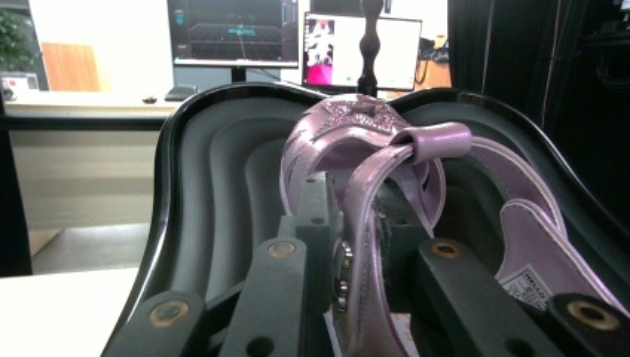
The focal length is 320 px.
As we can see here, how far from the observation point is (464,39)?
1.67 metres

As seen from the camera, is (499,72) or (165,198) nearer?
(165,198)

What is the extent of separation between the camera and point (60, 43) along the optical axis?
3506 millimetres

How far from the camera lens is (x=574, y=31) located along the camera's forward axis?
3.729ft

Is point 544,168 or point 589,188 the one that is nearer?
point 589,188

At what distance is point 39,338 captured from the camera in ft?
0.94

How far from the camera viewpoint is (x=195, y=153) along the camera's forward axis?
0.665 ft

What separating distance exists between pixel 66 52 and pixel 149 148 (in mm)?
3445

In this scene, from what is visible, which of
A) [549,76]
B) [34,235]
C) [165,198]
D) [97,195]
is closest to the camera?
[165,198]

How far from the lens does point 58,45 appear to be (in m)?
3.53

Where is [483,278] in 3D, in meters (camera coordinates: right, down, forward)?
(0.032, 0.019, 0.062)

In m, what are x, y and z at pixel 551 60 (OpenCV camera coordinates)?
(0.883, -0.442, 1.194)

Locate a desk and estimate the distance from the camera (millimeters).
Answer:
(75, 104), 1029 millimeters

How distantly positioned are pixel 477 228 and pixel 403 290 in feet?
0.49

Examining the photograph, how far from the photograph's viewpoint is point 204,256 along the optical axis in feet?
0.51

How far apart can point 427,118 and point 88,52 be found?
4.45 meters

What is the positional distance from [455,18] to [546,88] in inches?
28.44

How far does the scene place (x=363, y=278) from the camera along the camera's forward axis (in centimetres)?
8.2
